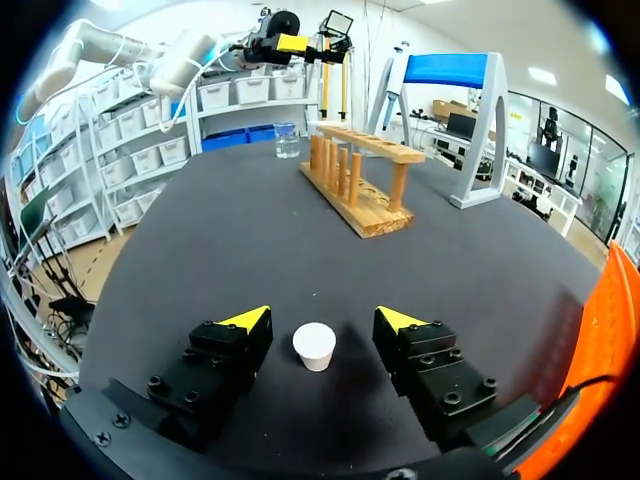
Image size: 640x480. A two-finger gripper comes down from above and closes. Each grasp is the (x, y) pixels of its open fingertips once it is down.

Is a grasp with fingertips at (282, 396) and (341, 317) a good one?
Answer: Yes

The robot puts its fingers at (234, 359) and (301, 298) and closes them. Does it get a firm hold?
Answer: No

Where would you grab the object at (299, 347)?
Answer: [[277, 356], [352, 350]]

